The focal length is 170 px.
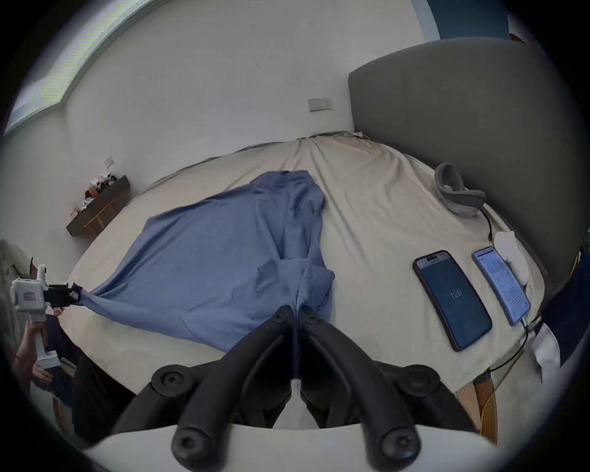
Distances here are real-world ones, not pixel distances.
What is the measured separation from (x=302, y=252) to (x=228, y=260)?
0.454 feet

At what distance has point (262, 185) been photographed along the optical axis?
51.0 cm

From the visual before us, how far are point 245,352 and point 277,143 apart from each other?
1.348 metres

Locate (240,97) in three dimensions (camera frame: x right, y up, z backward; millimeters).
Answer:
(-403, 1032, -997)

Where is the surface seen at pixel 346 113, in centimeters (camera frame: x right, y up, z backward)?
(40.9, 97.1, -112.2)

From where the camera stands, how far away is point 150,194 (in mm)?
962

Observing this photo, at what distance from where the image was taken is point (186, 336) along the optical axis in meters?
0.200

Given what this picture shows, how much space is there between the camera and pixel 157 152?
1.148m

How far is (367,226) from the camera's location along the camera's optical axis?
323 mm

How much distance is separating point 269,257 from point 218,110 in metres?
1.360

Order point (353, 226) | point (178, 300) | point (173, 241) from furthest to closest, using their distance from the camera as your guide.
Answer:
point (173, 241) > point (353, 226) > point (178, 300)

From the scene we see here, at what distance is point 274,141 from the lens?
125.6 cm

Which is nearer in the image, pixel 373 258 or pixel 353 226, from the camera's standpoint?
pixel 373 258

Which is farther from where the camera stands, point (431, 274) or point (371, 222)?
point (371, 222)

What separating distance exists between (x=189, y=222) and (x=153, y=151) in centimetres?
141.4

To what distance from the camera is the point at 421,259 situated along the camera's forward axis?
234mm

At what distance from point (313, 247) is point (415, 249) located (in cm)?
18.1

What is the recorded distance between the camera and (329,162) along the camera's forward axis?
2.109ft

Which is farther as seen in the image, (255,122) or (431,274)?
(255,122)

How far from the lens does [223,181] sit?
69.4 cm

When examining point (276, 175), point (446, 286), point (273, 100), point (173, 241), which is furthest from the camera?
point (273, 100)

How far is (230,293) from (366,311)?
198 mm

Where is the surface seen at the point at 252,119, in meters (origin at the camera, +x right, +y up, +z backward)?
(-0.322, 0.894, -1.122)
